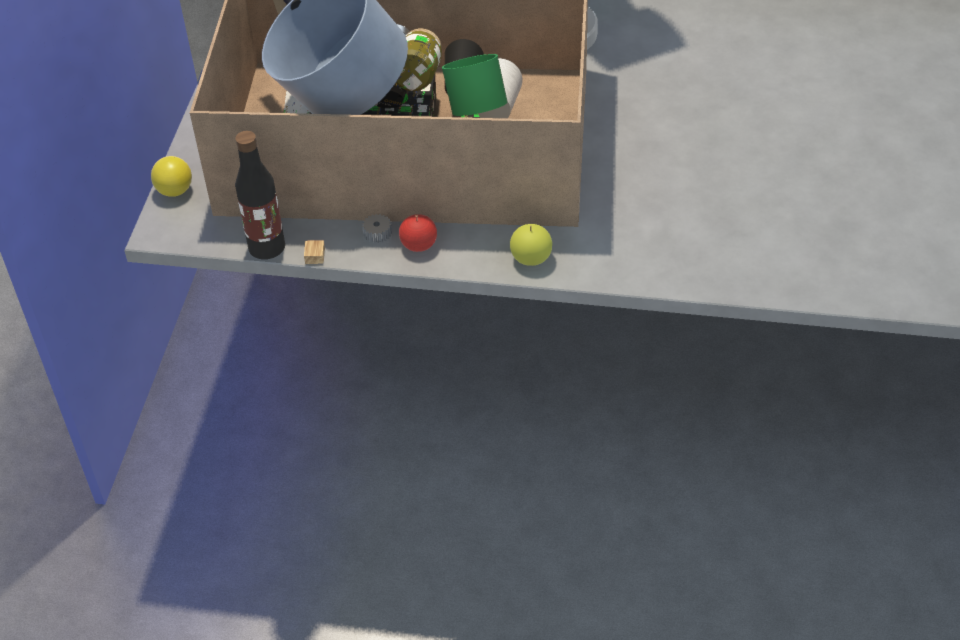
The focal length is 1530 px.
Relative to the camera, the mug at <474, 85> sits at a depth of 2.4 meters.
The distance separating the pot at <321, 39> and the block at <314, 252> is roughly 0.4 meters.
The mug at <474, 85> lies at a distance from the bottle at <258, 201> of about 0.4 meters.
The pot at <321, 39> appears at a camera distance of 2.5 meters.
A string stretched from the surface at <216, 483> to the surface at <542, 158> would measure 1.1 meters.
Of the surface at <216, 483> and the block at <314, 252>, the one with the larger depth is the surface at <216, 483>.
